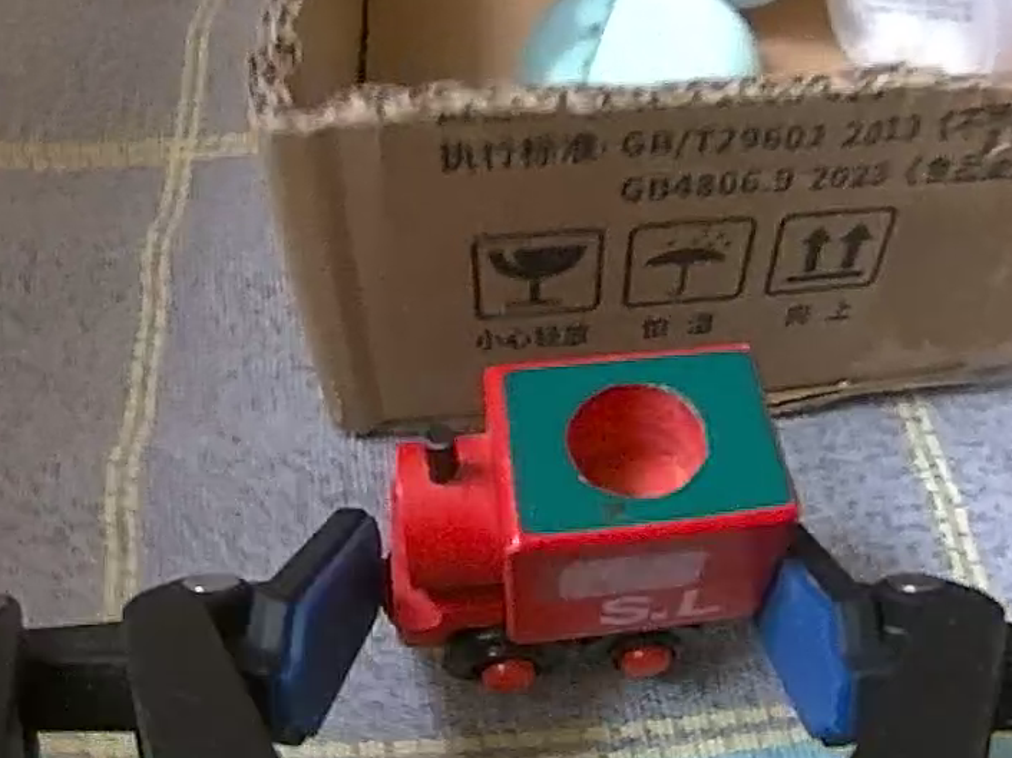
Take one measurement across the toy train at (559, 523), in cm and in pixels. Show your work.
Physical size ≈ 4.8 cm
Edges: (391, 540), (796, 501)
Apparent size = √((796 − 391)² + (540 − 501)²) = 407 px
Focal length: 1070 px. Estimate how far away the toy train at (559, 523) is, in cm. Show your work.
Depth = focal length × physical size ÷ apparent size = 1070 × 4.8 ÷ 407 = 12.6 cm
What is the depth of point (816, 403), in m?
0.199
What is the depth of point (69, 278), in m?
0.213
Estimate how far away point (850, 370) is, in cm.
19.3
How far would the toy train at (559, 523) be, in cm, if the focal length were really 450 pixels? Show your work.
Depth = focal length × physical size ÷ apparent size = 450 × 4.8 ÷ 407 = 5.3 cm
